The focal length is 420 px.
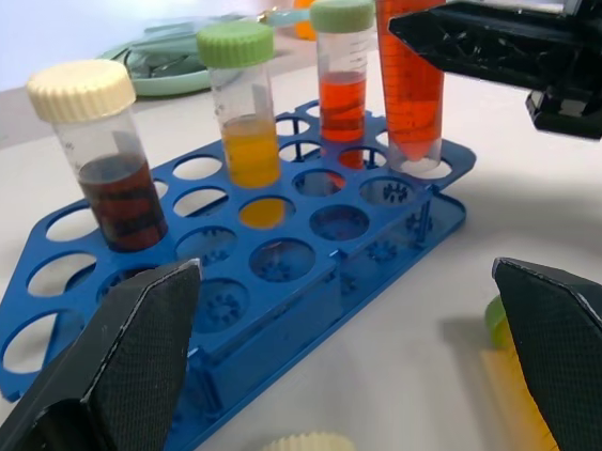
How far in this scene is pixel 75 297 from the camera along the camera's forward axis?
0.536ft

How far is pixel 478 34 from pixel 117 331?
0.164 m

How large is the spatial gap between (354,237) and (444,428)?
87 millimetres

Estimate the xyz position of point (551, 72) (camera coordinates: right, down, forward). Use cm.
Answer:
(9.5, -5.8, 15.9)

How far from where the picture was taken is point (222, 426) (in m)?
0.173

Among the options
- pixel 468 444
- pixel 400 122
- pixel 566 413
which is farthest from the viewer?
pixel 400 122

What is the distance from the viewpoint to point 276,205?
21.6 centimetres

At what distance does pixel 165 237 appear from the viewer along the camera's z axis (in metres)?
0.192

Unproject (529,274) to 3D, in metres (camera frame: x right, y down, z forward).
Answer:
(0.048, 0.010, 0.087)

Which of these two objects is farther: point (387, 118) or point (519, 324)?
point (387, 118)

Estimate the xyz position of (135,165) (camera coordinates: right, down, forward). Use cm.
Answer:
(-6.5, -2.4, 16.8)

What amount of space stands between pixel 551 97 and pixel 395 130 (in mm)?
73

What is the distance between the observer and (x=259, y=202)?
0.711 ft

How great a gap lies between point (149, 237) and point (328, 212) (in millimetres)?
83

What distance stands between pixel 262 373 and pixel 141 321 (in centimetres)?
11.4

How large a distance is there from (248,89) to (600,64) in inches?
5.42

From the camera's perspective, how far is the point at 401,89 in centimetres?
20.3

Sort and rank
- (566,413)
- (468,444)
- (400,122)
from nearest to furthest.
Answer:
(566,413)
(468,444)
(400,122)

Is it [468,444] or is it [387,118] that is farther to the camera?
[387,118]

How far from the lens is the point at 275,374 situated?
0.180 metres

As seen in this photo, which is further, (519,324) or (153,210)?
(153,210)

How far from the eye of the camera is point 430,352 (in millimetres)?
193

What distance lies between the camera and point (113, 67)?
0.154 metres
